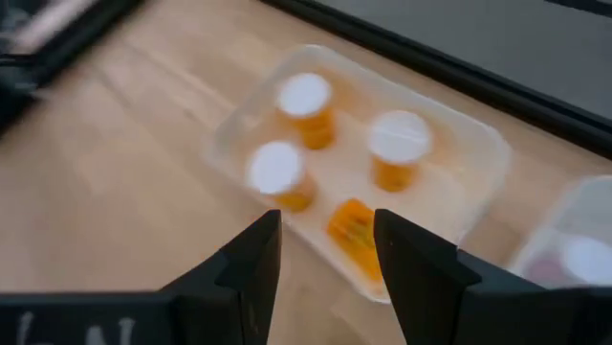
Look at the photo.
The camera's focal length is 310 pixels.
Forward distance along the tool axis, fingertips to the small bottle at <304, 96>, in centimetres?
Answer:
~17.8 cm
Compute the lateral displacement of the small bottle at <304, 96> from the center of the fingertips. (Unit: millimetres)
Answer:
left by 12 mm
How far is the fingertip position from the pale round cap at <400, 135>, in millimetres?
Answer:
~138 mm
